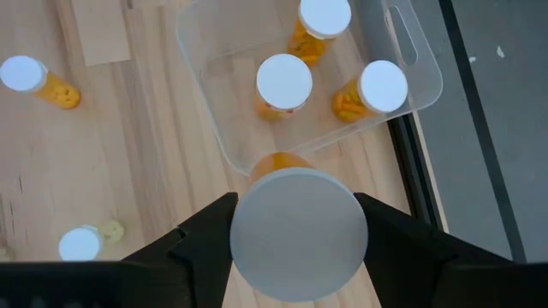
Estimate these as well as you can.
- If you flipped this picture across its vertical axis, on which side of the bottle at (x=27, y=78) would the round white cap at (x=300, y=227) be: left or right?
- Left.
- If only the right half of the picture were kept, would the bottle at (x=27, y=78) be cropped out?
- Yes.
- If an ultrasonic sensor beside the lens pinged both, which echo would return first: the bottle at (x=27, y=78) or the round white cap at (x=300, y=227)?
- The round white cap.
